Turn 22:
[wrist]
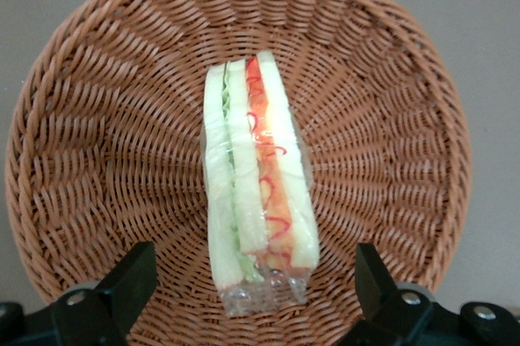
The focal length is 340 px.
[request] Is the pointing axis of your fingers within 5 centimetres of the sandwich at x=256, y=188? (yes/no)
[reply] Yes
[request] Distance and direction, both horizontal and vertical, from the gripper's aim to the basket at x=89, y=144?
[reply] Left by 12.3 centimetres / up by 3.6 centimetres
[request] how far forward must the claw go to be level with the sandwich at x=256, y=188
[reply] 1.0 centimetres
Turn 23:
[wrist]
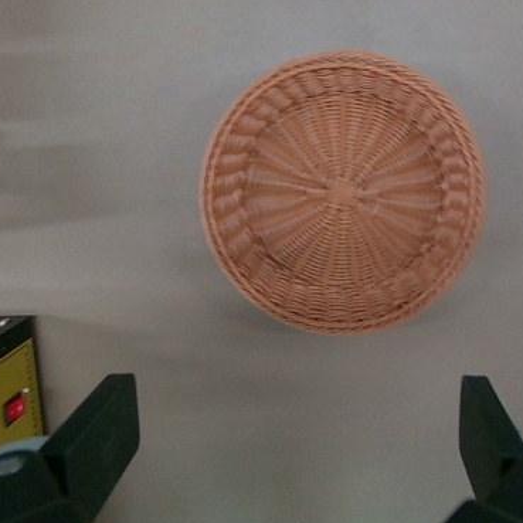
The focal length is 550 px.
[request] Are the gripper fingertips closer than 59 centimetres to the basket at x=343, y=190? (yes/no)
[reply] Yes
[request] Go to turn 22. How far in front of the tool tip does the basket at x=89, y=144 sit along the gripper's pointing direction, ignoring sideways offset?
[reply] 8.1 centimetres
